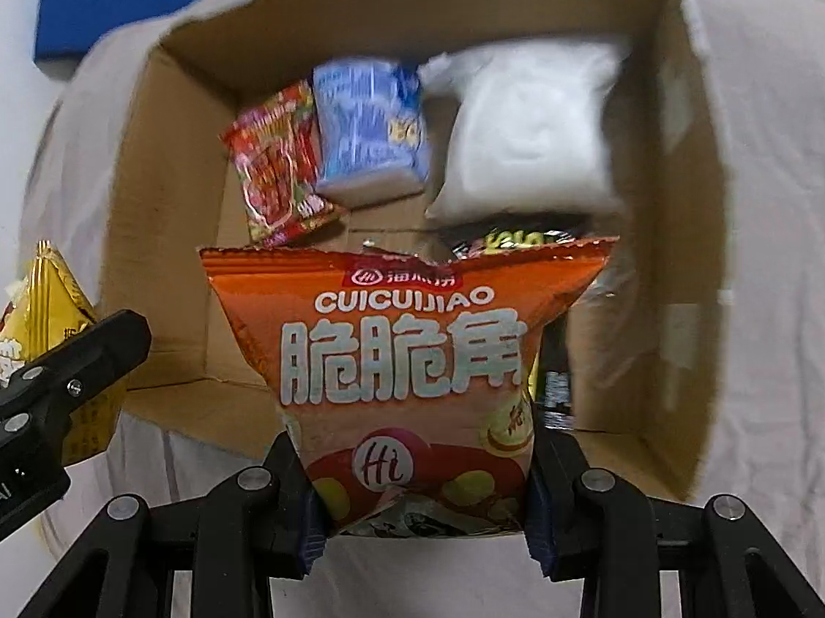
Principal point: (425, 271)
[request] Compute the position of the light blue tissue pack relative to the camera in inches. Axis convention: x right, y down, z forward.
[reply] (-1.1, -2.7, 10.1)
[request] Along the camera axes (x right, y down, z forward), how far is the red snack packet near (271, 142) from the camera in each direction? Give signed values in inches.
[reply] (-4.1, -3.6, 11.3)
